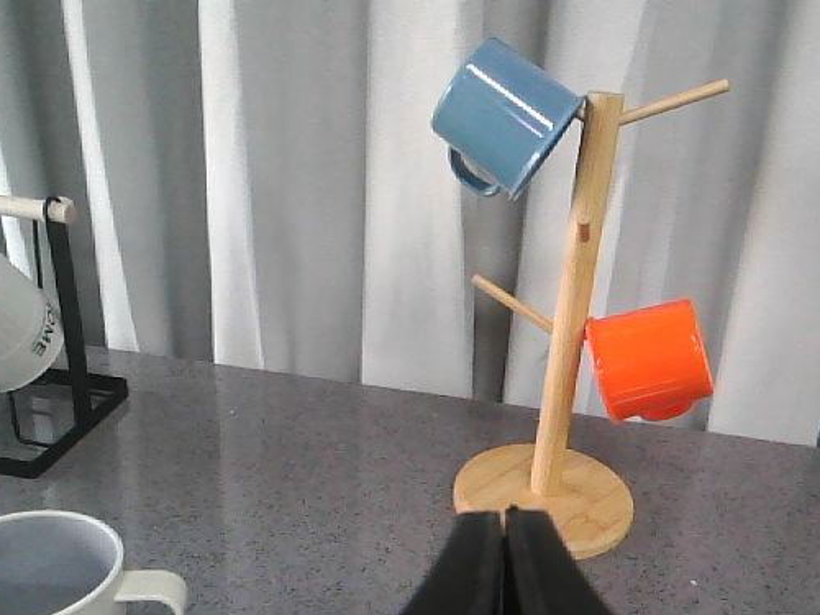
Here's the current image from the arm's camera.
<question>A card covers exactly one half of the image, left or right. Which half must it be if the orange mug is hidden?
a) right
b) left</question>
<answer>a</answer>
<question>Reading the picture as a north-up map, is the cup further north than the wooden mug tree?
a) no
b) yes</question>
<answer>b</answer>
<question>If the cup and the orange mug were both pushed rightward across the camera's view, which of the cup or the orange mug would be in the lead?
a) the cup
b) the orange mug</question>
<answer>b</answer>
